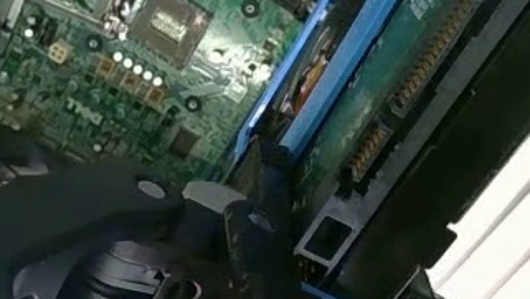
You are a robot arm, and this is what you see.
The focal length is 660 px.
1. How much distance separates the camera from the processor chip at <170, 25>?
The processor chip at <170, 25> sits about 16 inches away.
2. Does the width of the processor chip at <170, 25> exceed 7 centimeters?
No.
